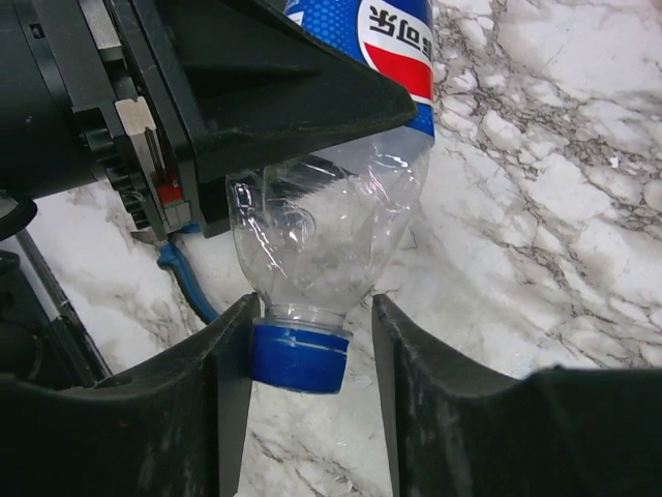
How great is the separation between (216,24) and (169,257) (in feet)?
0.80

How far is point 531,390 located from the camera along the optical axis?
0.04 m

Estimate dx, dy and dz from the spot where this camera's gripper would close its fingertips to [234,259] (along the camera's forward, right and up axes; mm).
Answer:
(190, -78, 13)

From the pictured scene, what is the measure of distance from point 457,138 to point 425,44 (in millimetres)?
187

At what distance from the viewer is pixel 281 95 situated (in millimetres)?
122

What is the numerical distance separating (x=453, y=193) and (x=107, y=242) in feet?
1.02

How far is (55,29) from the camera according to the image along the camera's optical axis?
9.7cm

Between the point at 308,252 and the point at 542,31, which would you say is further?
the point at 542,31

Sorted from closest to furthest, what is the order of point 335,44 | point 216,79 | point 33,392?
1. point 33,392
2. point 216,79
3. point 335,44

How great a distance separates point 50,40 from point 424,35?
12.3 centimetres

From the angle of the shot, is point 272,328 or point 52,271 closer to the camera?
point 272,328

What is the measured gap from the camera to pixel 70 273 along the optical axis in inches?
14.60

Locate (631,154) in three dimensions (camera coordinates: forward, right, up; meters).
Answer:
(0.296, 0.220, 0.072)

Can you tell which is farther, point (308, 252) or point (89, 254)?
point (89, 254)

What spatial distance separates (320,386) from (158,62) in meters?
0.10

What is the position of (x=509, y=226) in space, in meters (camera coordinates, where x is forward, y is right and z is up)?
(0.300, 0.130, 0.019)

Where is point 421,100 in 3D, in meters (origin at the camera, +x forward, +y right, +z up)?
(0.145, 0.031, 0.054)

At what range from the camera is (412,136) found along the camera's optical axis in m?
0.14

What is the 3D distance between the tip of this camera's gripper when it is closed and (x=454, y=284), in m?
0.17

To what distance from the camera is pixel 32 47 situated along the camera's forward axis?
104mm

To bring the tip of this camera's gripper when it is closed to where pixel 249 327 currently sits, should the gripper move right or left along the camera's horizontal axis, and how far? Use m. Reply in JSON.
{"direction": "left", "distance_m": 0.020}

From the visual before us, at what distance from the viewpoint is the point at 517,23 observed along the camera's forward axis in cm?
34.7

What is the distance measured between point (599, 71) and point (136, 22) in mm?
352

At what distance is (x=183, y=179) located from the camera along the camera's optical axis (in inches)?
4.29

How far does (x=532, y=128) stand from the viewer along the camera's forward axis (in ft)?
1.04

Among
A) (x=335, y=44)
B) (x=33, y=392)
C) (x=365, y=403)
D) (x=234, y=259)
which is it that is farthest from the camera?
(x=234, y=259)

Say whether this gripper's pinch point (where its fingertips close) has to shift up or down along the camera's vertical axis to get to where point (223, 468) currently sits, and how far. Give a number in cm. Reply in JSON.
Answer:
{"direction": "down", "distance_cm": 3.2}
